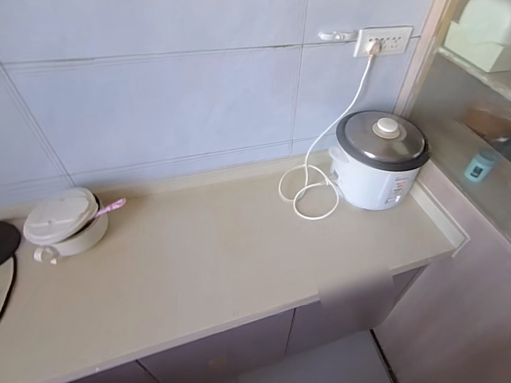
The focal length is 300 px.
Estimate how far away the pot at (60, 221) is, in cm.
71.5
